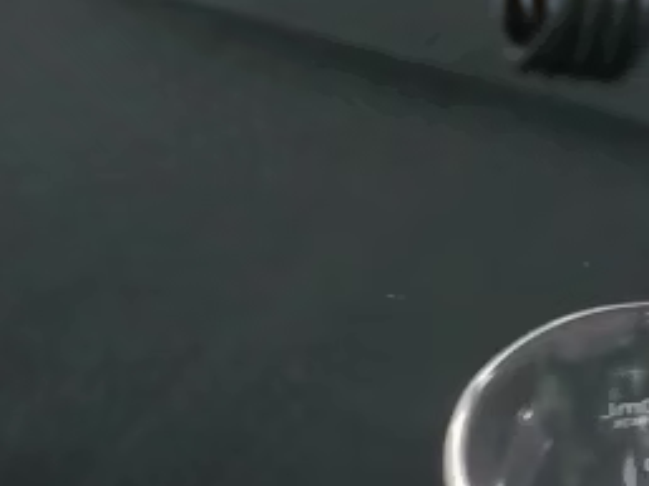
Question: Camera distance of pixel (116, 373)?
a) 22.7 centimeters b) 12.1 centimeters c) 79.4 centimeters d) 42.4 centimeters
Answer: d

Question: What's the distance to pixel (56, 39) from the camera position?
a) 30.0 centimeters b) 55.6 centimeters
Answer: b

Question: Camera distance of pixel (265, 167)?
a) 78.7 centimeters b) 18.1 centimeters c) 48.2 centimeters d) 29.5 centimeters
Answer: c

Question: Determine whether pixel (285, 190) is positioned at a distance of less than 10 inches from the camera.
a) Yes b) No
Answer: b

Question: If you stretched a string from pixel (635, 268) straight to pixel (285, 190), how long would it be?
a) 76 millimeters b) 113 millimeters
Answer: b

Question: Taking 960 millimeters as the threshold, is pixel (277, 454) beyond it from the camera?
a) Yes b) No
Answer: b

